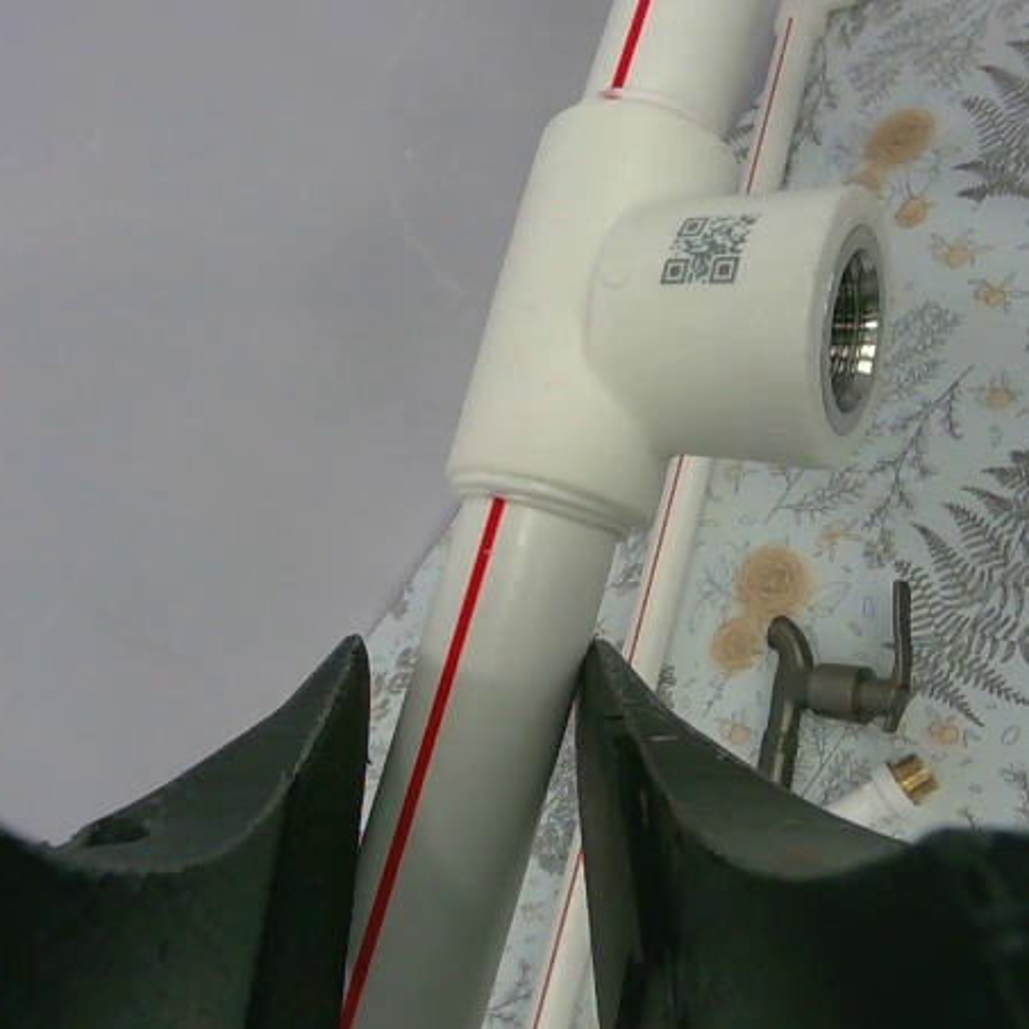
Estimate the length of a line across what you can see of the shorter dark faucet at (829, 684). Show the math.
Actual size ~ 6.7 cm
Endpoints: (775, 684), (909, 684)
Apparent size = 909 - 775 = 134 px
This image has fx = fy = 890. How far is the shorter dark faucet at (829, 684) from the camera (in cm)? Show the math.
Distance from the camera = focal length * actual size / apparent size = 890 * 6.7 / 134 = 44.5 cm
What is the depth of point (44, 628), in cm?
54.7
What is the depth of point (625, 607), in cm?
57.0
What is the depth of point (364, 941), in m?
0.124
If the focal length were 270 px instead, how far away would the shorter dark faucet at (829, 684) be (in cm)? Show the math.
Distance from the camera = focal length * actual size / apparent size = 270 * 6.7 / 134 = 13.5 cm
